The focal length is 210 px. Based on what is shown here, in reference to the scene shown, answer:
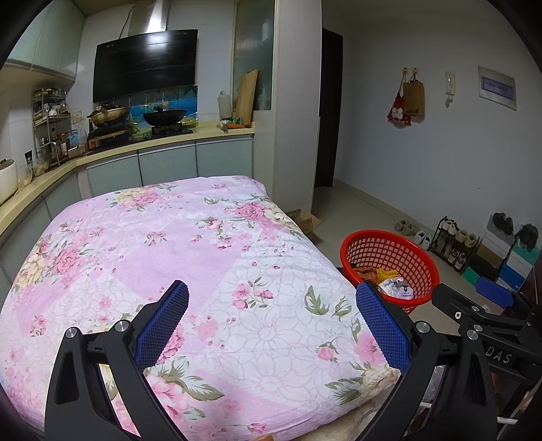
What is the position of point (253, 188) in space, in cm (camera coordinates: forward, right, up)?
(55.9, -4.7, 10.0)

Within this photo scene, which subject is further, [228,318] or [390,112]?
[390,112]

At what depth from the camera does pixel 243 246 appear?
0.327 m

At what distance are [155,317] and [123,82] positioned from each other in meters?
1.774

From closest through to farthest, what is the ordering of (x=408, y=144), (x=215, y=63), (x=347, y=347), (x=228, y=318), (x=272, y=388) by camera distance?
(x=272, y=388)
(x=347, y=347)
(x=228, y=318)
(x=215, y=63)
(x=408, y=144)

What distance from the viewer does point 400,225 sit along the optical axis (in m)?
1.646

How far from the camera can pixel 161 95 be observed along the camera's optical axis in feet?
4.173

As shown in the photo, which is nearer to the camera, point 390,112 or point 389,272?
point 389,272

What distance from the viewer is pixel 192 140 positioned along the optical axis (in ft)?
3.664

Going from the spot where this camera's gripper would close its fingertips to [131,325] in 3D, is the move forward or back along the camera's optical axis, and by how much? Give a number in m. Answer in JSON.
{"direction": "back", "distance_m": 0.068}

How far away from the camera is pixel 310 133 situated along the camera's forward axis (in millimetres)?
1154

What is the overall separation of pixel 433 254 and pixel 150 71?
2.693m

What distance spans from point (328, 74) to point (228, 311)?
253.4cm

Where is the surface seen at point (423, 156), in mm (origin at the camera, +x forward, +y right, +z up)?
(1458, 1402, 627)

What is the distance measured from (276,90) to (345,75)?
164.8 centimetres

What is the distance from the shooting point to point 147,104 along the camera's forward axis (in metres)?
1.253

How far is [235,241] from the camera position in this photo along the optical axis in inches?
13.46

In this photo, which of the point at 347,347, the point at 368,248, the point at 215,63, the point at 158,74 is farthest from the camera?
the point at 215,63

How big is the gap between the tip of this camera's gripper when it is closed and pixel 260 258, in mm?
171

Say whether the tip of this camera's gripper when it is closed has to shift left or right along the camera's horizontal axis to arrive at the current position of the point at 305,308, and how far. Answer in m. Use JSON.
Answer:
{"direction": "right", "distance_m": 0.041}

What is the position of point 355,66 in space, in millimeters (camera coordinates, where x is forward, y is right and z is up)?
(1714, 958, 1803)

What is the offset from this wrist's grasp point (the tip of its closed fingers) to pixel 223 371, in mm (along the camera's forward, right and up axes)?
(26, -44, -101)

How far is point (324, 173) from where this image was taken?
2.504m

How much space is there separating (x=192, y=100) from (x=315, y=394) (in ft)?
6.139

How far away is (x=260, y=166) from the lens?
1295mm

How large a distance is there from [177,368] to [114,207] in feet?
1.506

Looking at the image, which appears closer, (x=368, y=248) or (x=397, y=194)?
(x=368, y=248)
